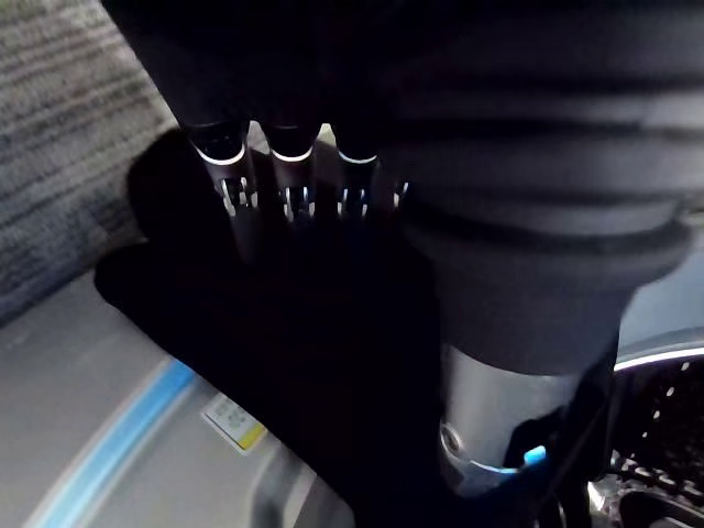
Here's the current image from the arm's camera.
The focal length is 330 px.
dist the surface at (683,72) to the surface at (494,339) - 4.7 cm
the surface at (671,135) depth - 4.2 cm
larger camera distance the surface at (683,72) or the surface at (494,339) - the surface at (494,339)
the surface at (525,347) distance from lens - 6.5 cm
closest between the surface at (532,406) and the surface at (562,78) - the surface at (562,78)
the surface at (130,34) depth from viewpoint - 5.6 cm
